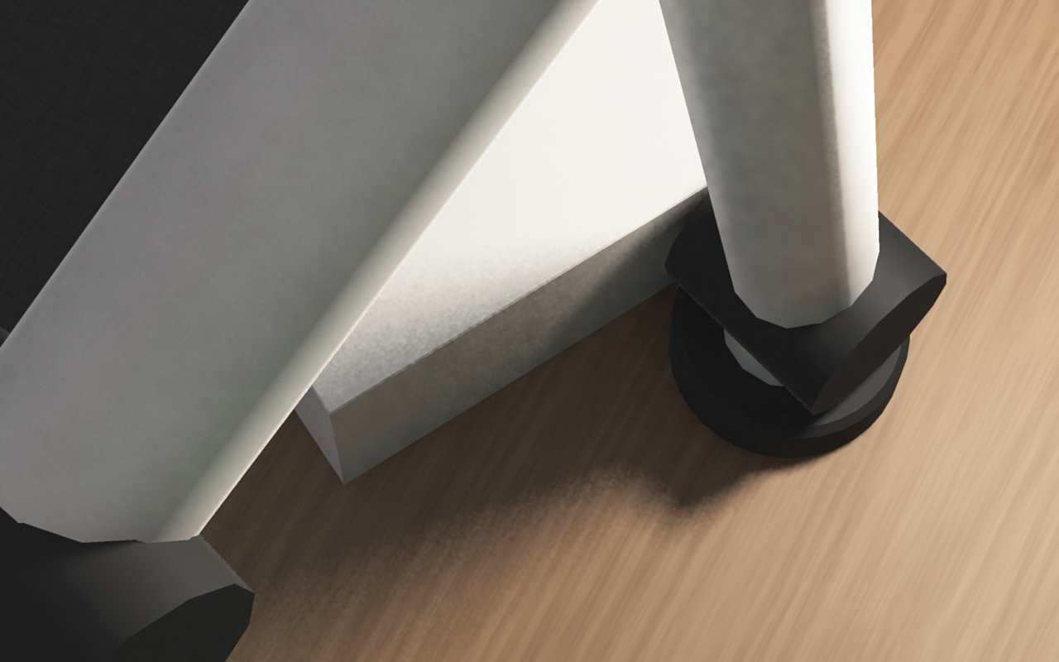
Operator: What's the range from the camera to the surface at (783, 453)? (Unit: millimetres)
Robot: 1133 mm
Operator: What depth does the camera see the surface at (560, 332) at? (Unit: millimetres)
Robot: 1137 mm
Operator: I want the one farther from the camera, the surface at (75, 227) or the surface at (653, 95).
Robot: The surface at (75, 227)
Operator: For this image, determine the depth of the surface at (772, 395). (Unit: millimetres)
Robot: 1117 mm
